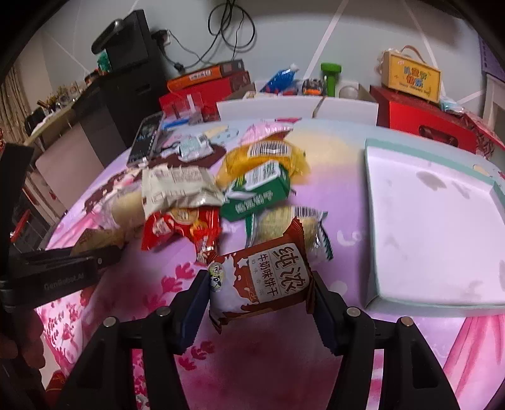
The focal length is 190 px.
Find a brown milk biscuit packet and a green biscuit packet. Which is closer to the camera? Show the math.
Brown milk biscuit packet: at (267, 276), depth ≈ 10.8 cm
Green biscuit packet: at (265, 185), depth ≈ 17.1 cm
Comparison: 10.8 < 17.1
Answer: brown milk biscuit packet
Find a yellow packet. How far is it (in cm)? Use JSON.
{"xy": [248, 157], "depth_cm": 20.8}
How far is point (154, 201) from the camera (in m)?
0.155
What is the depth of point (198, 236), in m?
0.170
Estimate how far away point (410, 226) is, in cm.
15.4
